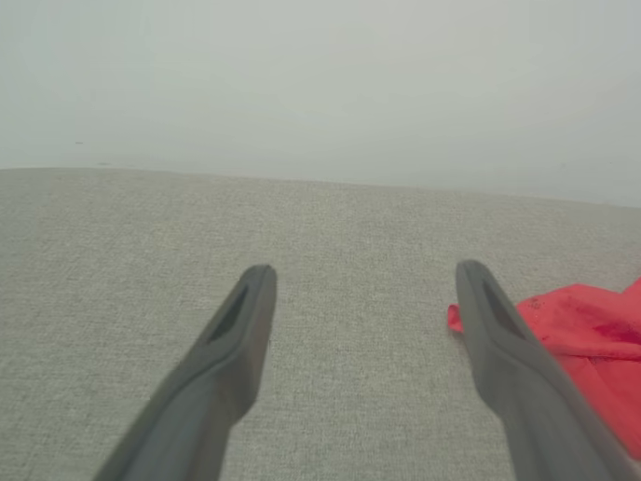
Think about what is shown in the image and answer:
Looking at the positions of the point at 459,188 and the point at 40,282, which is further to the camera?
the point at 459,188

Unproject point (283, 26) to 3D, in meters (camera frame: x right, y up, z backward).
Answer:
(-0.044, 0.258, -0.559)

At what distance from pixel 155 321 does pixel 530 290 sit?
0.242m

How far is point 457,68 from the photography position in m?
0.562

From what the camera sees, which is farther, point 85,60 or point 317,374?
point 85,60

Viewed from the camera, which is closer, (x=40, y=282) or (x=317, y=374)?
(x=317, y=374)

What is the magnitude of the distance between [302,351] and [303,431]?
4.9cm

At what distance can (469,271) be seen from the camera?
9.6cm

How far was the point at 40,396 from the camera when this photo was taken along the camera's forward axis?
0.775ft

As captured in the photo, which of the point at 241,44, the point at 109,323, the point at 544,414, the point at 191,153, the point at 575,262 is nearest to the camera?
the point at 544,414

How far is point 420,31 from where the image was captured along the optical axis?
54.4cm

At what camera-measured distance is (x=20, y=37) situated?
1.963 feet

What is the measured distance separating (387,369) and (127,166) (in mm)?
562

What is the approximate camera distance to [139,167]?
682mm

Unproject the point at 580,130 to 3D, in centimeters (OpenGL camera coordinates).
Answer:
(35.8, 15.3, -58.7)

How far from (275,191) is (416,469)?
11.54 inches

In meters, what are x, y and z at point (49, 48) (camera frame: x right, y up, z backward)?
(-0.332, 0.238, -0.602)

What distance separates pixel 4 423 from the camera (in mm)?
225

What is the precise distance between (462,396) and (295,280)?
0.133 m

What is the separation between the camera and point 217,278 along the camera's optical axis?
0.312 metres

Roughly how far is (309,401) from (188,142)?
0.505 metres

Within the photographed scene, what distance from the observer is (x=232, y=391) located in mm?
82

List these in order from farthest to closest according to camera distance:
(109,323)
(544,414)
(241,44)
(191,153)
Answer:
(191,153) → (241,44) → (109,323) → (544,414)
